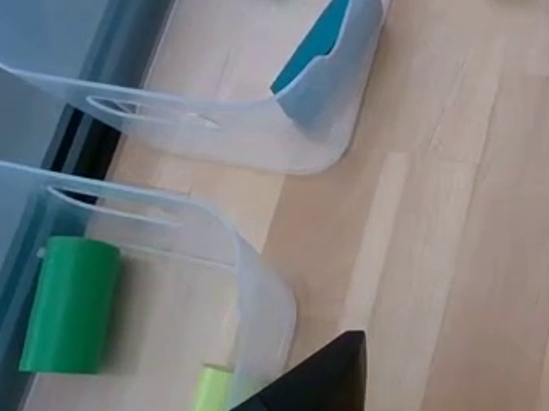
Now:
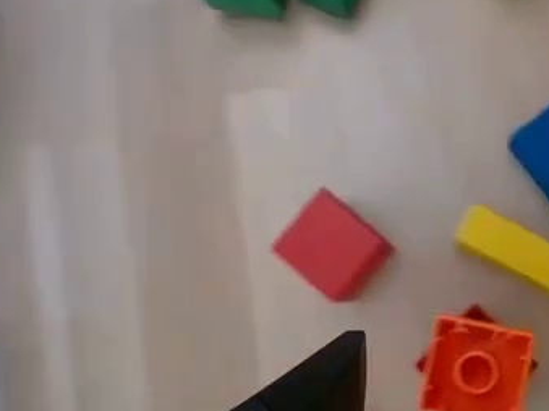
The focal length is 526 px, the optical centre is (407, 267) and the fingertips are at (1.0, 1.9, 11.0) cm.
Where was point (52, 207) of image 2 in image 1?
[393, 211]
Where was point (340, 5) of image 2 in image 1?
out of view
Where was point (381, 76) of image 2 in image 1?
out of view
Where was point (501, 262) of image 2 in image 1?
out of view
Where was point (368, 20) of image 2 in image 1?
out of view
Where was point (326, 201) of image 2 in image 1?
out of view
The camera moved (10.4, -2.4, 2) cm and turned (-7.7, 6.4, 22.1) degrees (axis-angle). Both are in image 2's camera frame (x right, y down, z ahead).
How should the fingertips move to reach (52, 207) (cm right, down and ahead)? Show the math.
Match in image 1: (393, 211)
Lens distortion: small
With the camera's turn undone = (393, 211) rotated by (7.7, -6.4, -22.1) degrees = (300, 160)
Parallax in x = 300 − 52 = 248 px
Pixels from centre = 300 − 407 = -107 px
Depth = (focal length × move right − pixels from centre × move ahead) ÷ parallax = (526 × 10.4 − (-107) × 2) ÷ 248 = (5470.4 − (-214)) ÷ 248 = 5684.4 ÷ 248 = 22.9 cm
Right of the camera ≈ -15.7 cm
Down from the camera ≈ -2.6 cm
From the fingertips = (right, down, depth) − fingertips = (-15.7, -2.6, 22.9) − (1.0, 1.9, 11.0) = (-16.7, -4.5, 11.9) cm
Would the fingertips close on that exact spot? no
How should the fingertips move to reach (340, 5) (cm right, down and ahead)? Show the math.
Match in image 1: out of view, so can't triangulate
Estimated depth ≈ 20.9 cm
Right of the camera = (x − centre x) × depth ÷ focal length = (340 − 407) × 20.9 ÷ 526 = -2.7 cm
Down from the camera = (y − centre y) × depth ÷ focal length = (5 − 267) × 20.9 ÷ 526 = -10.4 cm
From the fingertips = (right, down, depth) − fingertips = (-2.7, -10.4, 20.9) − (1.0, 1.9, 11.0) = (-3.7, -12.3, 9.9) cm
Would the fingertips close on that exact spot? no
